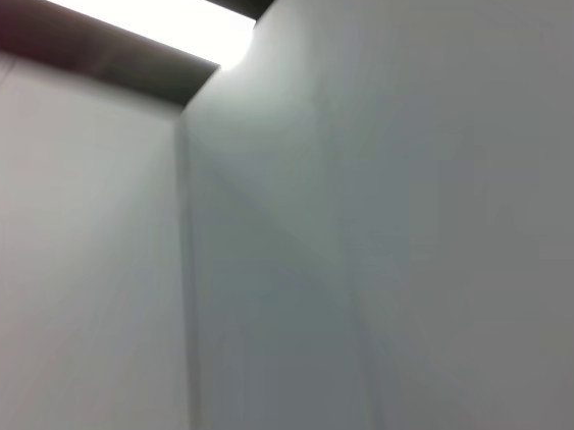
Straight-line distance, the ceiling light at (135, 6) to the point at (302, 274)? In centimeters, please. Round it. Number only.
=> 68
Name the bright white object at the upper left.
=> A light fixture
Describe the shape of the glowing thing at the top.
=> A long, straight strip
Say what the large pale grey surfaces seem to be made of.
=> They seem to be made of smooth painted panels, though the exact material is unclear.
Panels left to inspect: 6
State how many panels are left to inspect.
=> 6 panels
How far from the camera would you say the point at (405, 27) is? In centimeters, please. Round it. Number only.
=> 80
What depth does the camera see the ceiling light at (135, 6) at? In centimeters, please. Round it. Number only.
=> 123
